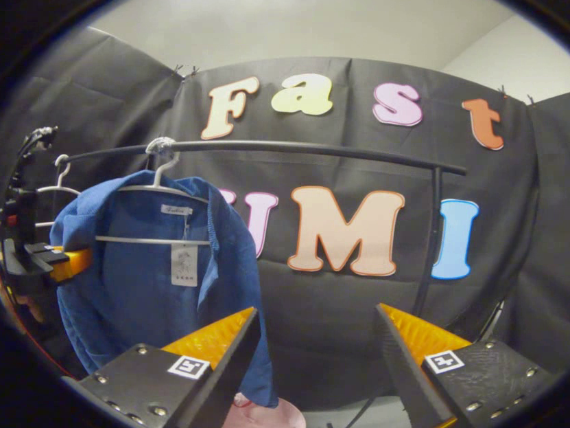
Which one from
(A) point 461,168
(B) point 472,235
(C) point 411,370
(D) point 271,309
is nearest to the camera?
(C) point 411,370

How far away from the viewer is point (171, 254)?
1.110ft

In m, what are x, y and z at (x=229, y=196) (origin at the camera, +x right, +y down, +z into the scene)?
(-0.211, -0.073, 0.807)

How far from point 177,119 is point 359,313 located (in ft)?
4.155

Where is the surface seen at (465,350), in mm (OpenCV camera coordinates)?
(74, 67, 50)

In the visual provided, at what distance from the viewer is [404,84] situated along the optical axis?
640mm

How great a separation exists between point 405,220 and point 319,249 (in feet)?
0.975

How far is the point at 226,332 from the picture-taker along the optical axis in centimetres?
10.6

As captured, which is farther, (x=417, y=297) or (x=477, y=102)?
(x=477, y=102)

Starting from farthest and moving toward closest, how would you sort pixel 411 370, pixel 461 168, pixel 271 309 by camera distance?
1. pixel 271 309
2. pixel 461 168
3. pixel 411 370

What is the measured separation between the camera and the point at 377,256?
63.1 centimetres

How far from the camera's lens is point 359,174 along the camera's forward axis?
66.0 centimetres

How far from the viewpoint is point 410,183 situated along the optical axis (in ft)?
1.988

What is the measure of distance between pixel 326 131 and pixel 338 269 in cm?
53.5

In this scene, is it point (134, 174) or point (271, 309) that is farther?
point (271, 309)

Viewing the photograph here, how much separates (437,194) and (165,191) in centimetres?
44.4

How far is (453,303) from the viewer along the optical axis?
523mm

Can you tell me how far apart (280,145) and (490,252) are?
773 millimetres

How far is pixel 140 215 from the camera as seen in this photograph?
11.96 inches

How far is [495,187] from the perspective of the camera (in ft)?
1.634

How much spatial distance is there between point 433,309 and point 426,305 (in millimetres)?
36

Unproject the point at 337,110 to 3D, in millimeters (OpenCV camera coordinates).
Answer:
(178, -433, 704)

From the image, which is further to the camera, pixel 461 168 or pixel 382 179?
pixel 382 179
